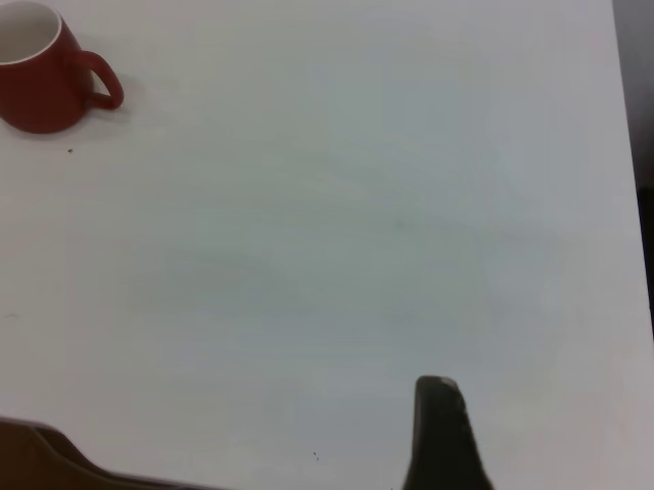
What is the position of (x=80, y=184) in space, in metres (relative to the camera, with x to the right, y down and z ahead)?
(-0.214, -0.059, 0.555)

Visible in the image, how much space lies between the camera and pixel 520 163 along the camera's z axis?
0.57 meters

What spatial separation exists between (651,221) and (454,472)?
87.8 centimetres

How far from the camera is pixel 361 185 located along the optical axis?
0.56m

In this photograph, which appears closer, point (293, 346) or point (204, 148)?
point (293, 346)

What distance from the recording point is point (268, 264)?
0.52m

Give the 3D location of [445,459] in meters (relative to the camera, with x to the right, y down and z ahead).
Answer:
(0.018, 0.031, 0.094)

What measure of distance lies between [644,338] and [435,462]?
47.3 centimetres

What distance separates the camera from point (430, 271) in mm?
522

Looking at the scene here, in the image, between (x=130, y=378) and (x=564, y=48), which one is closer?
(x=130, y=378)

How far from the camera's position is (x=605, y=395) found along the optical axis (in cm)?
47.7

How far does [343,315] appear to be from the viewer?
503mm

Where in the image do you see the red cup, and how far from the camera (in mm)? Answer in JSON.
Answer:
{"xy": [46, 77], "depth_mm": 524}

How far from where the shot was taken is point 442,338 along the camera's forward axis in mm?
495

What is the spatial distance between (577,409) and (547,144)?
0.25 metres

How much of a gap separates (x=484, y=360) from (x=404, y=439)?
0.09 m

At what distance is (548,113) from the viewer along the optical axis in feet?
1.97
